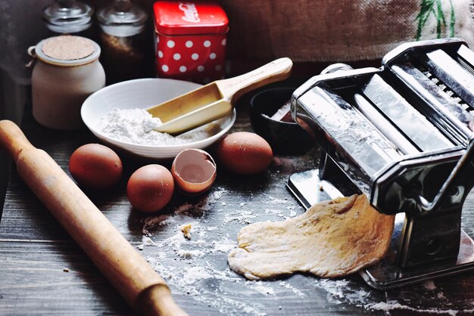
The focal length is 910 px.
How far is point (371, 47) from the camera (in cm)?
105.1
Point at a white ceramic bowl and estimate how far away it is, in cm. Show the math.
Position in the image: (143, 100)
Edge pixels: (84, 102), (231, 126)
Size in pixels = sqrt((231 - 84)**2 + (126 - 102)**2) = 149 px
Real size ~ 16.5 cm
Distance from the camera = focal length * real size / size in pixels = 910 * 16.5 / 149 = 100.8 cm
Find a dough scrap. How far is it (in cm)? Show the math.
Position in the image: (315, 241)
Edge pixels: (227, 259), (392, 226)
Size in pixels = sqrt((392 - 227)**2 + (259 - 226)**2) = 168 px
Real size ~ 15.7 cm
Distance from the camera = focal length * real size / size in pixels = 910 * 15.7 / 168 = 85.0 cm
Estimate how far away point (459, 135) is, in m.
0.79
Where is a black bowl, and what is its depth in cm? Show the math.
Position in the image: (275, 128)
Edge pixels: (258, 93), (298, 153)
Size in pixels = sqrt((298 - 258)**2 + (153 - 93)**2) = 72 px
Real size ~ 7.7 cm
Distance from the camera = focal length * real size / size in pixels = 910 * 7.7 / 72 = 97.3 cm
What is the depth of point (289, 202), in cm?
91.4
